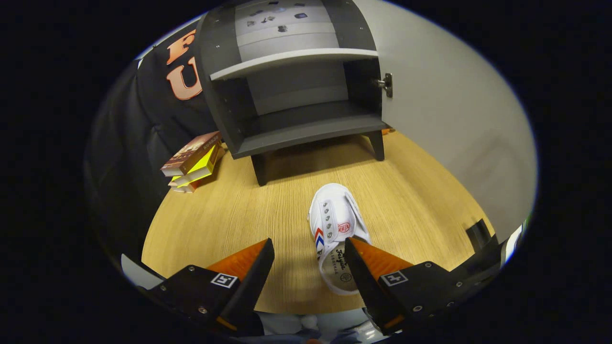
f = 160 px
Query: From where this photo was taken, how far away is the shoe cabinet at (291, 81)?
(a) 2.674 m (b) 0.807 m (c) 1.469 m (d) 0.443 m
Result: (d)
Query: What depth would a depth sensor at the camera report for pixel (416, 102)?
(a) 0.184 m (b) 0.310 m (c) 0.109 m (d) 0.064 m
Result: (a)
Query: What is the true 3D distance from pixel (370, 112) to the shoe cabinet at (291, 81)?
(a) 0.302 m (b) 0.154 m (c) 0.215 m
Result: (a)
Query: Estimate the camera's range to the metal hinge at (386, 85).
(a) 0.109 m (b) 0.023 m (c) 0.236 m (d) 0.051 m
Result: (c)
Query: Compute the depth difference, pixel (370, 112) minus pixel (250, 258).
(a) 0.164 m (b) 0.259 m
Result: (b)
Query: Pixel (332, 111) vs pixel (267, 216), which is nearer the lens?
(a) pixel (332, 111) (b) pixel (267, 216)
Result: (b)
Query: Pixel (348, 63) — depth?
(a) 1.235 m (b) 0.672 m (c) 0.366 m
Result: (c)
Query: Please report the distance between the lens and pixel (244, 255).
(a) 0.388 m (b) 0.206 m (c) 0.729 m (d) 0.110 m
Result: (d)
